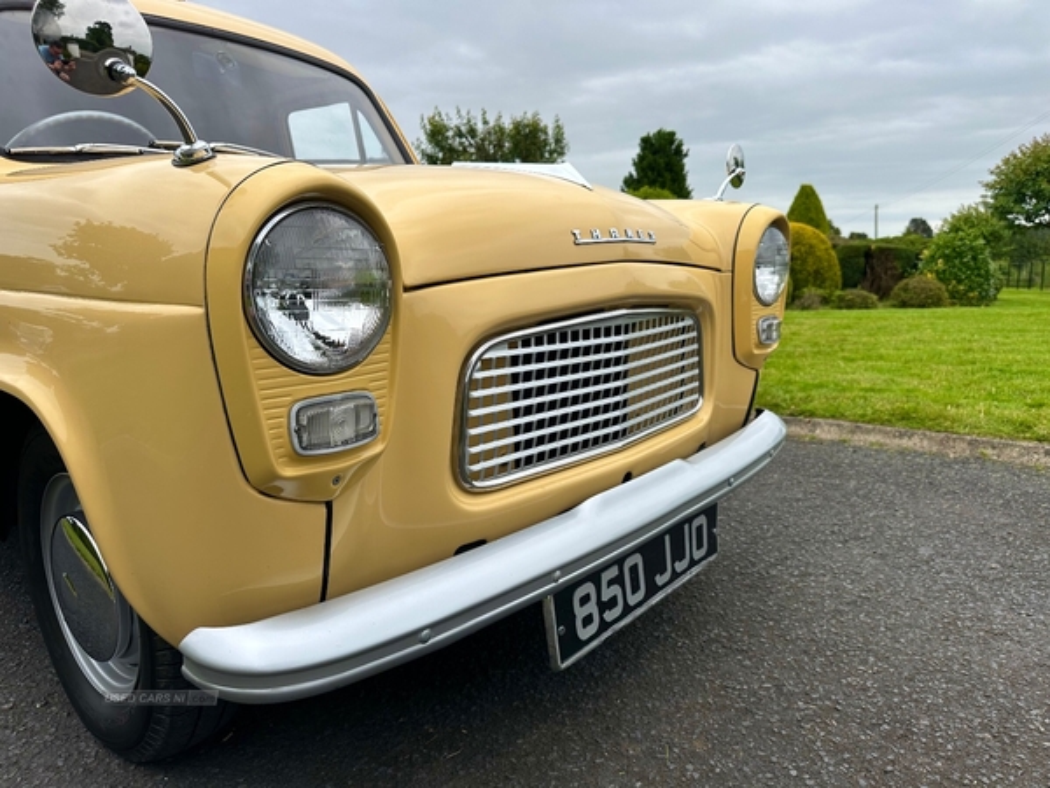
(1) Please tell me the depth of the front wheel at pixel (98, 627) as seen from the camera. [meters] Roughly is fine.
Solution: 1.61
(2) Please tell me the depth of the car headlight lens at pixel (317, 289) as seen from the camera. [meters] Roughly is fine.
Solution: 1.30
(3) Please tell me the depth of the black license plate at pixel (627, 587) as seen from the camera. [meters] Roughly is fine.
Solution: 1.69
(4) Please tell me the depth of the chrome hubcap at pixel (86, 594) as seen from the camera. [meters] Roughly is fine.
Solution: 1.61
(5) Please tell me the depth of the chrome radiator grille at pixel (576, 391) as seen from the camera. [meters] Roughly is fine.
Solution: 1.66
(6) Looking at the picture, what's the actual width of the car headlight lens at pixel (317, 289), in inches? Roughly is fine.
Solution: 7
